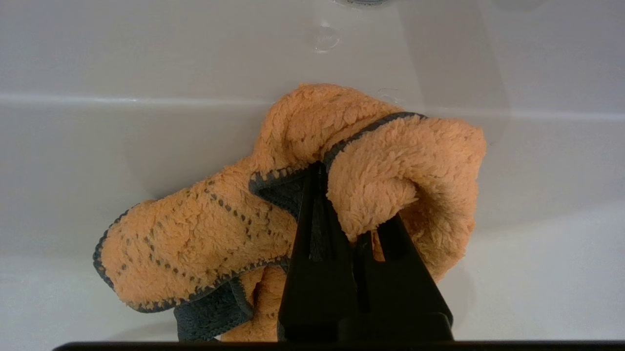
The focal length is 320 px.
1. From where the camera is, is the orange towel at (292, 195) the more distant one compared to the surface at (497, 40)? Yes or no?
no
2. What distance separates the surface at (363, 207) from the orange towel at (292, 195), in cm? Reply in plain English.
It's about 4.5cm.
3. The surface at (324, 130): more than 7cm from the lens or not? Yes or no?
yes
4. How far does the camera sit from the surface at (93, 302), in cm? Reply in plain English.
The depth is 19.0cm.
5. Give me the range from the camera to the surface at (369, 19). (in cm) Reply in plain English.
Looks like 16.6cm.
6. Please report the distance between the lens and the surface at (552, 134). (in cm) Reply in plain English.
Close to 17.9cm.
